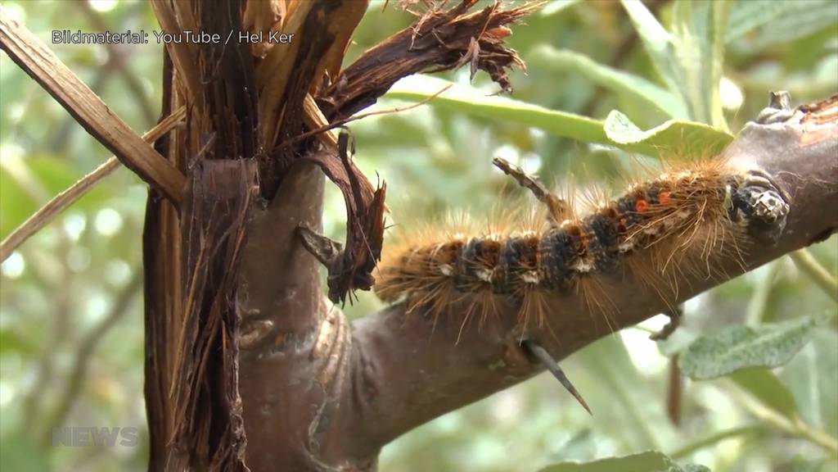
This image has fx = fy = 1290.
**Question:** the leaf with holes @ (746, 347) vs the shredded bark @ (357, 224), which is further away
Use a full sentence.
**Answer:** Out of the leaf with holes @ (746, 347) and the shredded bark @ (357, 224), the one further from the camera is the leaf with holes.

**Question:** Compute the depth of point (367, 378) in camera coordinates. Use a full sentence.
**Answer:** The range from the camera to point (367, 378) is 4.0 inches.

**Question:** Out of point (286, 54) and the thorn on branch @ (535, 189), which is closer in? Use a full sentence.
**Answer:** The nearer to the camera, of point (286, 54) and the thorn on branch @ (535, 189), is point (286, 54).

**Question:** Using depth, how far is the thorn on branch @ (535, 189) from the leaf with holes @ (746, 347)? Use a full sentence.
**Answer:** In the real scene, the thorn on branch @ (535, 189) and the leaf with holes @ (746, 347) are separated by 1.0 inches, point to point.

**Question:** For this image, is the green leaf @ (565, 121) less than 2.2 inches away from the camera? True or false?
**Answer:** False.

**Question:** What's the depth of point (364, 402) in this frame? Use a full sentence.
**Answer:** The distance between the lens and point (364, 402) is 4.0 inches.

